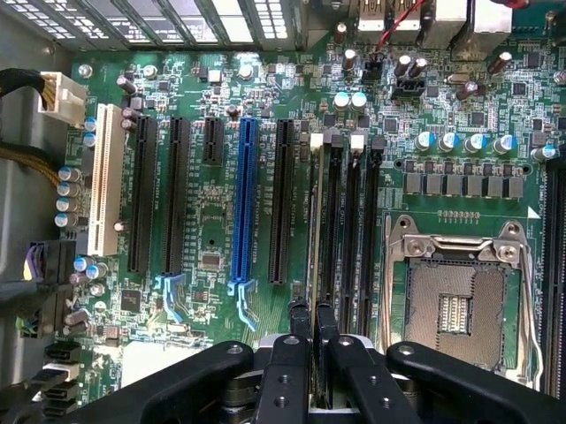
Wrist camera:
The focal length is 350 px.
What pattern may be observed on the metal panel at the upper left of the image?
The metal panel has a grid of perforated openings separated by solid bars.
Kindly provide the distance between the white latch located at 315,140 and the point at 48,56. Give it in cm. No need to be exact. Just the number.
17
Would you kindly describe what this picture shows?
The picture shows a green motherboard inside a metal case, with expansion slots, memory slots and a processor socket, and a black gripper reaching in from the bottom edge.
how far away is the open processor socket located at 451,305 from the camera in this shot
Give it in cm. No need to be exact. Just the number.
18
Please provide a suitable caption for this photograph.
A robotic gripper is positioned over the memory slots of a green computer motherboard.
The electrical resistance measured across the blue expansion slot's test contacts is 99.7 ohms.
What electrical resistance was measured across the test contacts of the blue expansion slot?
The measured electrical resistance is 99.7 ohms.
What is the true 3D distance from the open processor socket located at 451,305 to the ram located at 311,230? Give it in cm. No need to be exact. Just the number.
8
